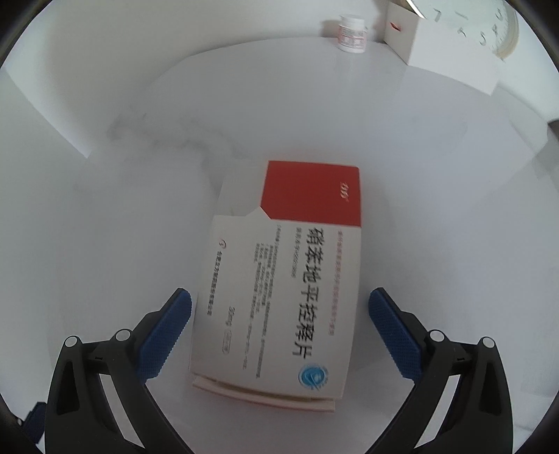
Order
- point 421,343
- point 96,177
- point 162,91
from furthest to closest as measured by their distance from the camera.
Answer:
point 162,91 → point 96,177 → point 421,343

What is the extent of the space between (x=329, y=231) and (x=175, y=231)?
9.7 cm

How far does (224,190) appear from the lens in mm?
112

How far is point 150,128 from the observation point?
0.17 metres

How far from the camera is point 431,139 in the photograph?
5.34 inches

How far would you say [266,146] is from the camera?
0.14m

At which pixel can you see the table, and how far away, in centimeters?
(436, 209), 11.7 centimeters

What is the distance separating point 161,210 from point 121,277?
2.31 inches

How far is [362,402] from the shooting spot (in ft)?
0.28

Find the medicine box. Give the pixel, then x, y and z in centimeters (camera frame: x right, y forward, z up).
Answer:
(287,290), at (0.4, 9.2, -2.6)

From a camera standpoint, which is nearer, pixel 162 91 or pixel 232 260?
pixel 232 260

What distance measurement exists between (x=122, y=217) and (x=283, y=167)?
0.438 feet

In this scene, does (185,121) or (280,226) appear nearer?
(280,226)

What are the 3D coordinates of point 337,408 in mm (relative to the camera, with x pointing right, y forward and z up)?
(32, 86, -98)

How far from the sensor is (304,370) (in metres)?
0.08

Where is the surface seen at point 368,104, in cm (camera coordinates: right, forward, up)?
(7.7, 15.2, 10.9)

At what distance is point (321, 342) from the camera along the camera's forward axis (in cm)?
8.3

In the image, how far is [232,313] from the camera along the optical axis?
0.09 meters

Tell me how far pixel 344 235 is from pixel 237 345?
7.1cm
